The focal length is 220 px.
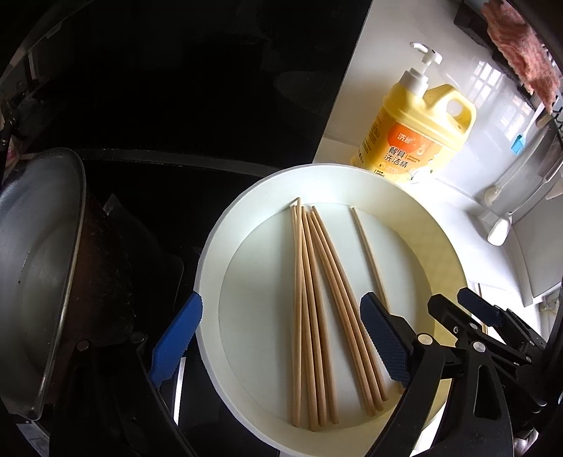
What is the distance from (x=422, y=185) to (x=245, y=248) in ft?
0.949

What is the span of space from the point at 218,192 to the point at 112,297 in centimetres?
20.2

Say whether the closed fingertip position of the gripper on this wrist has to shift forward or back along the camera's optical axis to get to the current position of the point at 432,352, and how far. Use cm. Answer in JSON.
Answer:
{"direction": "back", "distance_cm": 7.0}

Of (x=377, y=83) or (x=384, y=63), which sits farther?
(x=377, y=83)

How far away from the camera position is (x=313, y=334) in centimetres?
18.1

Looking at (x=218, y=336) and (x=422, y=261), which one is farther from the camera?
(x=422, y=261)

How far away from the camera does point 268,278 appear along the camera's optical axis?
20.4 cm

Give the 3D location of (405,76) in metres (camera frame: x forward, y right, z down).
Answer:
(0.166, 0.141, -0.181)

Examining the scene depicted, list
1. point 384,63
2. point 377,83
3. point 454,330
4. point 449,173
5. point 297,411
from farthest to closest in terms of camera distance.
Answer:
1. point 449,173
2. point 377,83
3. point 384,63
4. point 297,411
5. point 454,330

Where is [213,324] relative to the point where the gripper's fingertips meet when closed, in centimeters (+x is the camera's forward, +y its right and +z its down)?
(2.4, -5.4, 3.6)

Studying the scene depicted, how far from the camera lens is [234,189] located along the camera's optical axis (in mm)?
281

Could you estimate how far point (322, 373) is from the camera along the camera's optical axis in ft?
0.533

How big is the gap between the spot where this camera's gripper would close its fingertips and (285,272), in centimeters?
8.0

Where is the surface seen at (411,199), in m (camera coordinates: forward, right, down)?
(0.229, 0.160, -0.044)

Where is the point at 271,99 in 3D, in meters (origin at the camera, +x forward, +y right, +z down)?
(0.211, -0.012, -0.155)

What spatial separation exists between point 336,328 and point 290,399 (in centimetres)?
8.2

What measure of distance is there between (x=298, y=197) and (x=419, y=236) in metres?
0.168

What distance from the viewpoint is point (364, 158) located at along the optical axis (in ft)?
0.901

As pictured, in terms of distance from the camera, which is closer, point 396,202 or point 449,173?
point 396,202

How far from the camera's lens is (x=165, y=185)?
266 millimetres

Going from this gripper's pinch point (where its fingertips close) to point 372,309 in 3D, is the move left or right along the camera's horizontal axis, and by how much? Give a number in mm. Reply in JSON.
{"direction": "right", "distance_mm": 46}

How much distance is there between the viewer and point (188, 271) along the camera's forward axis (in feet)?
0.688

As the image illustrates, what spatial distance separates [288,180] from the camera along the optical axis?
0.692ft

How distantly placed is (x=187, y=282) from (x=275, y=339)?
0.343ft

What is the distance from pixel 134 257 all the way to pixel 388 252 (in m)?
0.287

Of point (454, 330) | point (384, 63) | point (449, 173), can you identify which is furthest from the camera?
point (449, 173)

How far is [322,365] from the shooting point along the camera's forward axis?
168 millimetres
